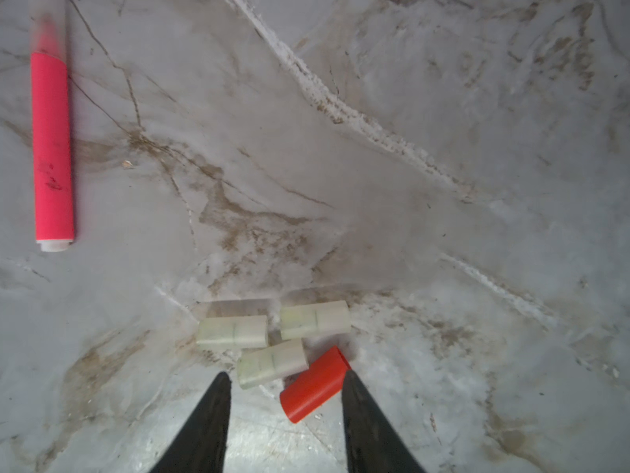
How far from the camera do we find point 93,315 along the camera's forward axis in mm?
138

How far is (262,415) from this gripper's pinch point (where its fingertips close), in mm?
69

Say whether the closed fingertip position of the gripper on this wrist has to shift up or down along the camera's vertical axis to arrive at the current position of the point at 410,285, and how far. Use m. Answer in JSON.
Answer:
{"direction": "up", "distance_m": 0.025}

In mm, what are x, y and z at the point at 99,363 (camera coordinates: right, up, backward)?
(-123, -68, -138)

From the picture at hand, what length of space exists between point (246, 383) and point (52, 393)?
0.116 metres

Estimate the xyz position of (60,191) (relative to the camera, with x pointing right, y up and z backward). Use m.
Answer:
(-0.137, 0.022, -0.128)

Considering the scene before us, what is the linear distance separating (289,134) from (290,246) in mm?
59

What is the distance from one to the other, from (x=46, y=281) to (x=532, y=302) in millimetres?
270

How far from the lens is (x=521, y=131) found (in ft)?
0.511

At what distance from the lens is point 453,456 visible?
15.2 centimetres

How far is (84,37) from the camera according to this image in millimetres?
138

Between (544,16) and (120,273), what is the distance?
268 millimetres

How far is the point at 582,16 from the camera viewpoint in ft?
0.519

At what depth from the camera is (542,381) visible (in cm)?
15.6

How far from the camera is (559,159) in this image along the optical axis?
0.515 feet

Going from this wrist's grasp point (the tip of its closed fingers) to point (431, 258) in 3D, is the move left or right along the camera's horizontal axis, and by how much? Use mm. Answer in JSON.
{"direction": "right", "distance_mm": 74}

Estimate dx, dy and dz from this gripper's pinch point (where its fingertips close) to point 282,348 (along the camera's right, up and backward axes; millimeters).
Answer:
(-6, -5, -43)

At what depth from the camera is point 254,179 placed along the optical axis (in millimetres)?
145

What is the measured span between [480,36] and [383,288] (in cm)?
13.9

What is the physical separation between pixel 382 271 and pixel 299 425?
9.2 centimetres

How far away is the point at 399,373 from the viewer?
0.151m

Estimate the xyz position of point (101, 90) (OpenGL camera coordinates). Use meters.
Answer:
(-0.123, 0.079, -0.139)
